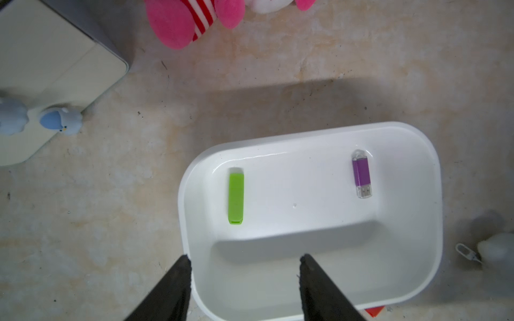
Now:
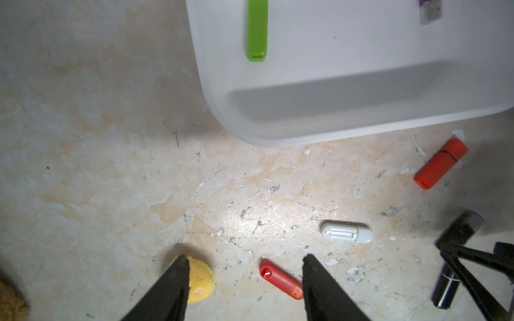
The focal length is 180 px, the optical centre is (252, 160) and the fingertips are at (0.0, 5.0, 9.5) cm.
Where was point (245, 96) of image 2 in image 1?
[224, 248]
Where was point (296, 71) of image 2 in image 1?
[266, 228]
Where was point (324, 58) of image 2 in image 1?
[288, 219]
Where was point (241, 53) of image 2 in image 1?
[224, 216]
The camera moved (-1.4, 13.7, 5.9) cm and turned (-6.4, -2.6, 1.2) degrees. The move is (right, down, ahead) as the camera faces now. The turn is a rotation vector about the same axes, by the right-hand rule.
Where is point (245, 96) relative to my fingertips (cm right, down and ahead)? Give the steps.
Same point in image 1: (224, 248)
Lens distortion: small, but non-square pixels can throw off triangulation
Depth by eye ≈ 18.1 cm
Right of the camera ≈ -0.7 cm
Down from the camera ≈ -6.0 cm
From the fingertips = (right, down, depth) - fingertips = (-0.7, -6.0, 18.1) - (0.0, 5.0, 9.5) = (-0.7, -11.0, 8.6) cm
Between the fingers? no
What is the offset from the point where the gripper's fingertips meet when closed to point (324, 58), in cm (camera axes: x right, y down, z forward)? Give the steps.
Same point in image 1: (288, 219)
Lens distortion: small, but non-square pixels can throw off triangulation
Depth by eye ≈ 17.5 cm
Right of the camera ≈ 7.1 cm
Down from the camera ≈ -9.3 cm
From the fingertips = (right, down, depth) - fingertips = (7.1, -9.3, 17.5) - (0.0, 5.0, 9.5) = (7.1, -14.3, 8.0) cm
Between the fingers? no
